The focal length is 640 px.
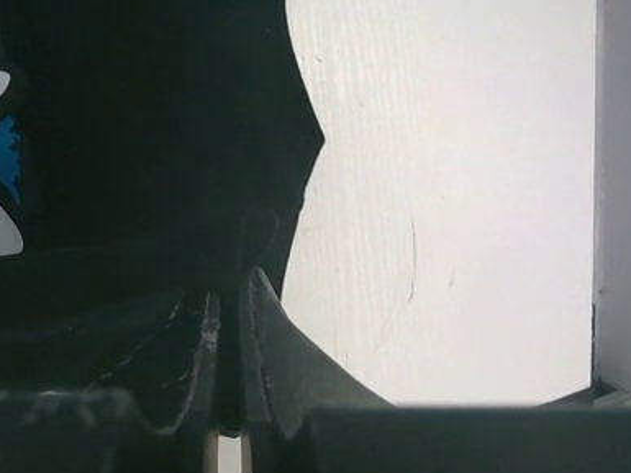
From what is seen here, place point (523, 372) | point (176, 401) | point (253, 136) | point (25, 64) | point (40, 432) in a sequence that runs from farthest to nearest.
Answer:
point (523, 372), point (253, 136), point (25, 64), point (176, 401), point (40, 432)

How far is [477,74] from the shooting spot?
0.376 metres

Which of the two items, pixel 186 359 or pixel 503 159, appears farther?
pixel 503 159

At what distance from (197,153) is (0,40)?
0.341 ft

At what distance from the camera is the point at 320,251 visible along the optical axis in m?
0.364

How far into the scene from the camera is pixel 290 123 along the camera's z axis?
13.12 inches

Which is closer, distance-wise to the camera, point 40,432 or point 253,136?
point 40,432

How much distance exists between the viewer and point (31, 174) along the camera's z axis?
0.281 m

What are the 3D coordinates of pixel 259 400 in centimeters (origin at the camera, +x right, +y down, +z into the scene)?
(-0.7, 2.0, 7.7)

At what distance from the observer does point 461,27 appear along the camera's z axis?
0.363 metres

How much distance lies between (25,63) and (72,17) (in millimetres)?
30

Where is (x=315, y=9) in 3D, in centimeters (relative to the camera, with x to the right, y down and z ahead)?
(0.0, -11.7, 32.4)

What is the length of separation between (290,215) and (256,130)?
5.1cm

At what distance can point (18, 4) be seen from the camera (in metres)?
0.261

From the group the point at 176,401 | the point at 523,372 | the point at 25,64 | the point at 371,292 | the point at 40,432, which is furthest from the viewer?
the point at 523,372

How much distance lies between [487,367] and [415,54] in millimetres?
212

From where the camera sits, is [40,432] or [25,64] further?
[25,64]

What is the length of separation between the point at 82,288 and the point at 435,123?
215 millimetres

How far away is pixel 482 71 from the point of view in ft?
1.238

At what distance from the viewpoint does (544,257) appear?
43.6 cm

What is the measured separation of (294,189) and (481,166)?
0.401 feet

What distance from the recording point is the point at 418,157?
375 millimetres

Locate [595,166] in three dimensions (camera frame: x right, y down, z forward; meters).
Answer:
(0.183, -0.047, 0.442)
